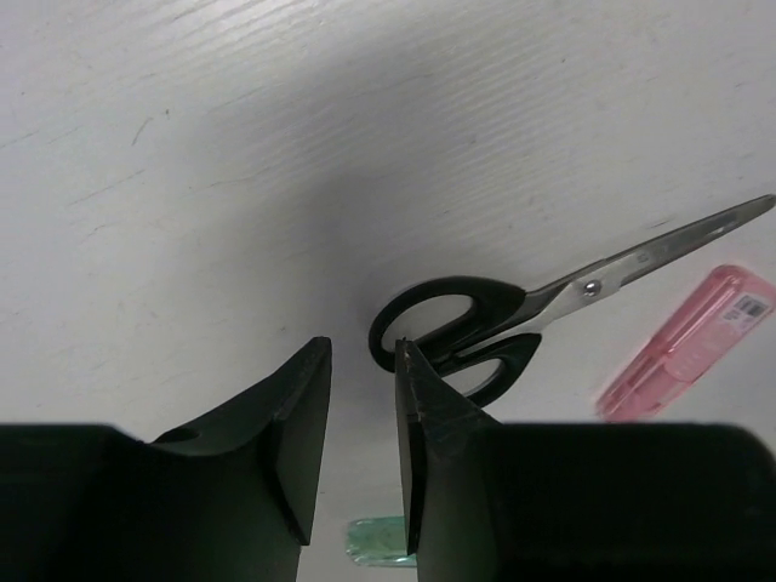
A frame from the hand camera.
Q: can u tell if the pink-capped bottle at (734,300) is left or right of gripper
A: right
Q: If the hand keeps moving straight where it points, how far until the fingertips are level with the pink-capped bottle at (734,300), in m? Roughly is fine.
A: 0.03 m
